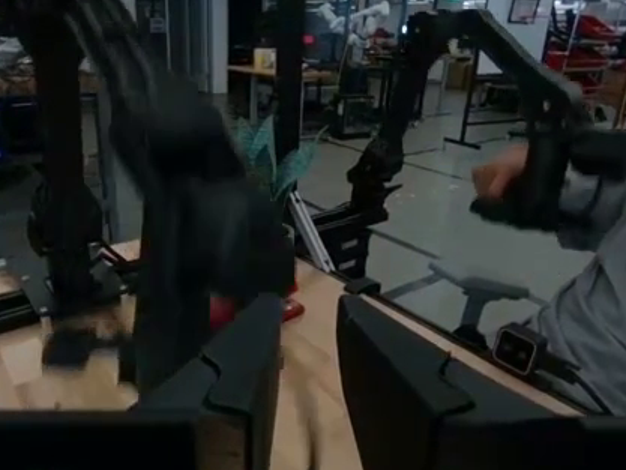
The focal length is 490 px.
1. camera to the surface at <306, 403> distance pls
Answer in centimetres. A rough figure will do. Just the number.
52
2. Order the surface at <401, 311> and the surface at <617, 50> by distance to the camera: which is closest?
surface at <401, 311>
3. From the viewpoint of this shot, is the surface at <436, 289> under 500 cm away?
yes
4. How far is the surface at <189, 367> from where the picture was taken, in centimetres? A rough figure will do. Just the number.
7
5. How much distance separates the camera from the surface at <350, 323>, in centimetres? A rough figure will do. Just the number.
9
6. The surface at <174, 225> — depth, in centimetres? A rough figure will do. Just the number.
31
